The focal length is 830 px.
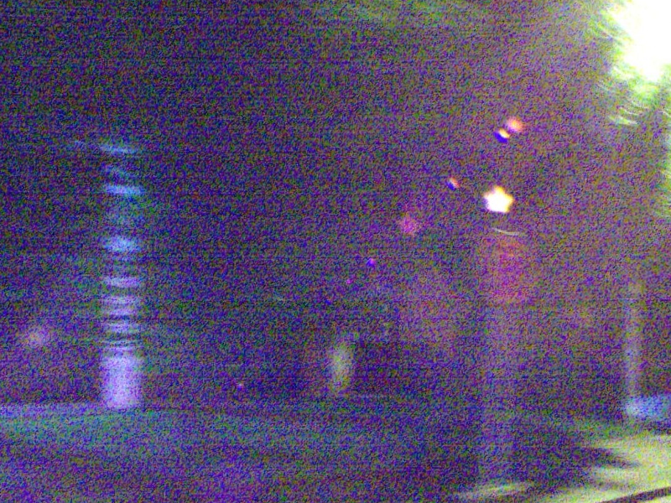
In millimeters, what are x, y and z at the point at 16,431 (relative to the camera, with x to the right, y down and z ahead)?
(-4024, 2169, 10065)

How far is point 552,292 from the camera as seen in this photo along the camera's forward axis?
12.0 meters

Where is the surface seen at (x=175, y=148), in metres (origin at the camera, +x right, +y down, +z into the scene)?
(-1.43, -0.87, 7.46)

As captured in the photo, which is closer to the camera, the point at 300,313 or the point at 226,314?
the point at 226,314

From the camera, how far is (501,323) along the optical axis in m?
11.8

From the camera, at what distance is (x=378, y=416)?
13.3 m

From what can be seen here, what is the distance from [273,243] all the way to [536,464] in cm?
447

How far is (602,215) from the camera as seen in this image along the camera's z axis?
1176 centimetres

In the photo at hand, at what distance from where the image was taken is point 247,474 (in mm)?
8629

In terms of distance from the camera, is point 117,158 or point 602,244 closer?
point 117,158

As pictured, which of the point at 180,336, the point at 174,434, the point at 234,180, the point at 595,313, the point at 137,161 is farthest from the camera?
the point at 595,313

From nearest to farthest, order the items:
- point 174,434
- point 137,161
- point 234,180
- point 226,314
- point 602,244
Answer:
point 137,161 < point 234,180 < point 226,314 < point 174,434 < point 602,244

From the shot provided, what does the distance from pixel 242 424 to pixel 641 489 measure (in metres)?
5.44

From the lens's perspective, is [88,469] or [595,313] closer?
[88,469]

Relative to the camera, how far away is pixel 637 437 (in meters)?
13.4

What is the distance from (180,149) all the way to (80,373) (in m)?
12.3

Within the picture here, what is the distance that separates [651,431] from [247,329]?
8.56 meters

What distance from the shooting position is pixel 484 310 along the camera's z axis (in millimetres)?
12040

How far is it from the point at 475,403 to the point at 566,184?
540 centimetres

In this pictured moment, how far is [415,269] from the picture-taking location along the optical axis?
12.0 meters

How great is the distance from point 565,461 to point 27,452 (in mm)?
6592

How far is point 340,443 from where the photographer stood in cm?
1083

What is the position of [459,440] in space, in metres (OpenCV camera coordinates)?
(1.72, 2.56, 11.67)
